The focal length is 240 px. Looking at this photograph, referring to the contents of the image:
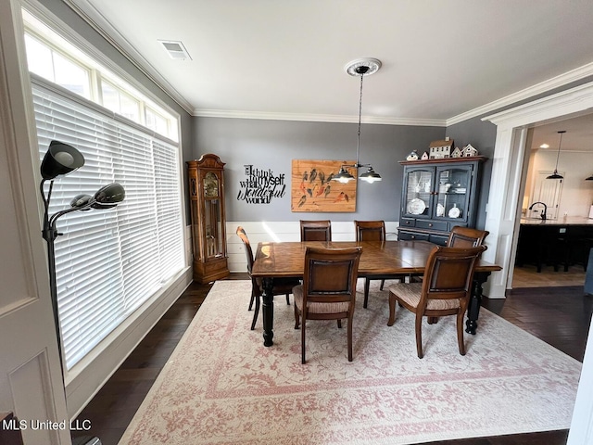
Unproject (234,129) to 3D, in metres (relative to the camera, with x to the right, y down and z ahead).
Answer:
(-1.00, -1.51, 3.88)

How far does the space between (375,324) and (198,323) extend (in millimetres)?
1887

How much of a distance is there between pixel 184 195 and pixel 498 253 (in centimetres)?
441

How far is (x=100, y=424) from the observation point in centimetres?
145

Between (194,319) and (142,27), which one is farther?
(194,319)

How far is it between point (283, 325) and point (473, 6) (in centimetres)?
296

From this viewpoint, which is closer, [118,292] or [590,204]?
[118,292]

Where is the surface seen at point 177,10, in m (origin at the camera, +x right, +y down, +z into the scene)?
(-0.81, -1.44, 1.63)

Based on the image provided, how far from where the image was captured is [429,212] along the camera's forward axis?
3676mm

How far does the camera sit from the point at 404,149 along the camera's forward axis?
420 centimetres

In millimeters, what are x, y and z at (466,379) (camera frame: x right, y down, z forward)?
(1290, 1192, 1819)

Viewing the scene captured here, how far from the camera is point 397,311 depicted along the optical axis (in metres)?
2.86

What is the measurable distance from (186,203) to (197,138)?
43.9 inches

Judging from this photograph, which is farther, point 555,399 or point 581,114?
point 581,114

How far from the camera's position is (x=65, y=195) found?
147 centimetres

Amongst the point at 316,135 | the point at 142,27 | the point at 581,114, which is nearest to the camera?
the point at 142,27

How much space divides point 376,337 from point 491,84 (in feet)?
9.94

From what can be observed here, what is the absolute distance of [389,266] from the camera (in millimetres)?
2162

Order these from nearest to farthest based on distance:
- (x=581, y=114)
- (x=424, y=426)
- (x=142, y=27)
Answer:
(x=424, y=426)
(x=142, y=27)
(x=581, y=114)

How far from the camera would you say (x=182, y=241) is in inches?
133

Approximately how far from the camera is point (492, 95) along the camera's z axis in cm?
300

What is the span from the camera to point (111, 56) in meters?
1.93

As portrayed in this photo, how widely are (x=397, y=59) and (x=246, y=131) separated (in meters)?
2.42
